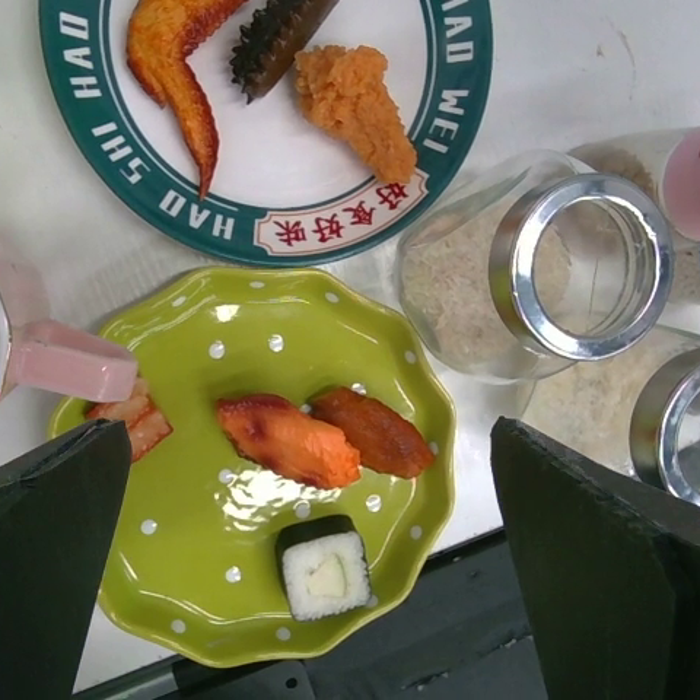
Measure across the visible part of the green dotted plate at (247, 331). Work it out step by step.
Actual size ≈ 18.9 cm
Opposite edges: (277, 658), (279, 273)
Size in pixels = sqrt((279 - 277)^2 + (658 - 273)^2) = 385 px
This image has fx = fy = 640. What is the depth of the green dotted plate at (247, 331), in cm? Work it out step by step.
Depth = focal length * actual size / size in pixels = 640 * 18.9 / 385 = 31.4 cm
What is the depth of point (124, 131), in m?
0.278
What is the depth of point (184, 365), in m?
0.299
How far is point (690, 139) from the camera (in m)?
0.252
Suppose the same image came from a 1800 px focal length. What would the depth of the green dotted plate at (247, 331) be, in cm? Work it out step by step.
Depth = focal length * actual size / size in pixels = 1800 * 18.9 / 385 = 88.4 cm
